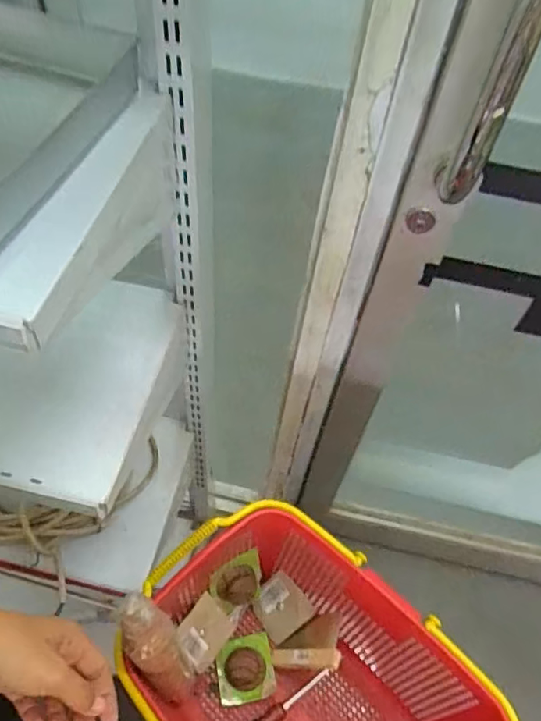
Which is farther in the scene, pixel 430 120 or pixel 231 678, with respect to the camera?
pixel 231 678

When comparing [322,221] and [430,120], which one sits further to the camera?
[322,221]

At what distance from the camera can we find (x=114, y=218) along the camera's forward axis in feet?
1.340

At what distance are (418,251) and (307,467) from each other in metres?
0.604

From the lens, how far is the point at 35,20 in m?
0.466

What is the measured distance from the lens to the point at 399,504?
1.251 meters

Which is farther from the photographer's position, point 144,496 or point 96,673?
point 144,496

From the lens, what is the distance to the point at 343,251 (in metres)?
0.710

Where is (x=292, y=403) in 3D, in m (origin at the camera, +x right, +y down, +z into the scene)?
(0.036, 0.079, 0.967)

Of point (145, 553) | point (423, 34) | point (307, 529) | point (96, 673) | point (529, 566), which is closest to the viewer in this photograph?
point (96, 673)

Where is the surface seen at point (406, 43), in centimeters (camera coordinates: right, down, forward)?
(12.0, -28.2, 54.5)

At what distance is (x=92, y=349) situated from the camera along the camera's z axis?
636 mm

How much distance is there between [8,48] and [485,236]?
52.5 cm

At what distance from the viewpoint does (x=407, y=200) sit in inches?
26.41

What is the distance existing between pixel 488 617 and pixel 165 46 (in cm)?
141.5

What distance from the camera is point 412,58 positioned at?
56.1 centimetres

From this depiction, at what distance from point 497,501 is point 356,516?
31.5 cm

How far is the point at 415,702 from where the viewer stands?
2.434 ft

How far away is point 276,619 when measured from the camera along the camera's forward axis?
796 millimetres

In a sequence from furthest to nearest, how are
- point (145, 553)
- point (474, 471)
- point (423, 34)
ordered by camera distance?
1. point (474, 471)
2. point (145, 553)
3. point (423, 34)

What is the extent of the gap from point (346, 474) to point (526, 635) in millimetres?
653

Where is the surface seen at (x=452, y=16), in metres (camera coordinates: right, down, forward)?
(0.162, -0.305, 0.549)

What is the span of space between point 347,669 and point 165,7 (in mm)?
802
